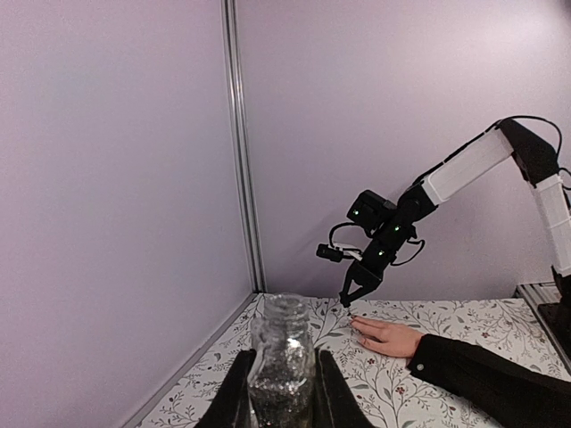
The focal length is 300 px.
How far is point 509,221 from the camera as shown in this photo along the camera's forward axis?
60.7 cm

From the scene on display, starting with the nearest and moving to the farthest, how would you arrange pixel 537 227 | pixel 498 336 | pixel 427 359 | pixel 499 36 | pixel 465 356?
pixel 465 356, pixel 427 359, pixel 498 336, pixel 499 36, pixel 537 227

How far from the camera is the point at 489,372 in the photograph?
0.34 metres

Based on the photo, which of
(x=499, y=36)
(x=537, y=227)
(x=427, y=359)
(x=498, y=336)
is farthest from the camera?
(x=537, y=227)

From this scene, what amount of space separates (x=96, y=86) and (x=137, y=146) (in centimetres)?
12.6

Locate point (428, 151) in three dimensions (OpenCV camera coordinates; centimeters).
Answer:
(34.0, -13.7, 64.5)

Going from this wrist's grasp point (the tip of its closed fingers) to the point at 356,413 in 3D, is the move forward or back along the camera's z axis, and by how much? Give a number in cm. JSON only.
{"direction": "back", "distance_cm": 3.7}

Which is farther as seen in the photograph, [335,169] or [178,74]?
[335,169]

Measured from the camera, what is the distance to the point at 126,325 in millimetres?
421

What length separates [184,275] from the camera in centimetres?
57.2

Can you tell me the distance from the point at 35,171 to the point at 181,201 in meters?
0.31

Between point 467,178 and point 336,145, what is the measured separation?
13.11 inches

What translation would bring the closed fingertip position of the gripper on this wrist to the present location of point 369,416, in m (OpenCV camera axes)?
(0.129, 0.256, 0.274)

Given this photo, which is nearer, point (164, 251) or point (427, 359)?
point (427, 359)

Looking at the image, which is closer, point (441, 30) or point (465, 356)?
point (465, 356)

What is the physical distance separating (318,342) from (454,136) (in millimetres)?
548

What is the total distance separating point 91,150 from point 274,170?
1.582ft

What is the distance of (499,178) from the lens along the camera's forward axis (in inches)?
23.42

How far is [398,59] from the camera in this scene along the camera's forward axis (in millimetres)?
613

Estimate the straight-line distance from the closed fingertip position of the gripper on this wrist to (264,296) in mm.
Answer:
727

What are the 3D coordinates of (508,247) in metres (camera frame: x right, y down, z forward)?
(0.571, 0.095, 0.622)

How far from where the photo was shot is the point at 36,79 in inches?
10.73

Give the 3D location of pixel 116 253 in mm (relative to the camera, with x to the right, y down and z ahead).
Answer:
(-255, 67, 416)

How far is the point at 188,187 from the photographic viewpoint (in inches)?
23.38

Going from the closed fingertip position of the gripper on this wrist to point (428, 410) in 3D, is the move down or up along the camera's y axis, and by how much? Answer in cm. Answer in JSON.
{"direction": "down", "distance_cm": 25.0}

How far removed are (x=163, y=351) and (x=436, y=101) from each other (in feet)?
2.56

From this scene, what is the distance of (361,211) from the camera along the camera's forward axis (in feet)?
1.89
